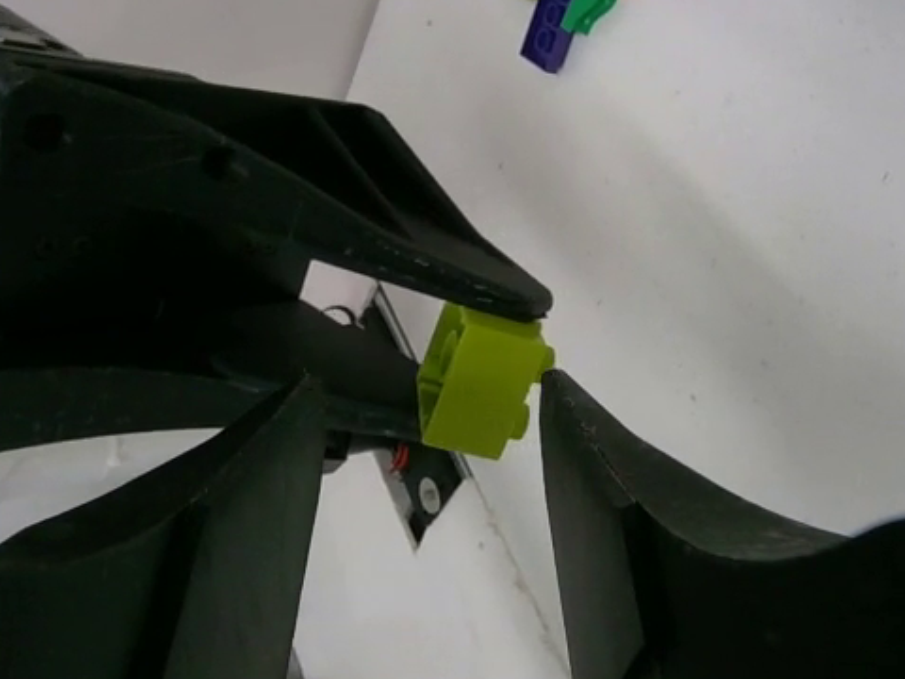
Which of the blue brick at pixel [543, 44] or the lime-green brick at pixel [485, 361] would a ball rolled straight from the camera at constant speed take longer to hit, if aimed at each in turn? the blue brick
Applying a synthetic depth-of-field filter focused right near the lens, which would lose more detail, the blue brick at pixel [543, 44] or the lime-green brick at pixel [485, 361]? the blue brick
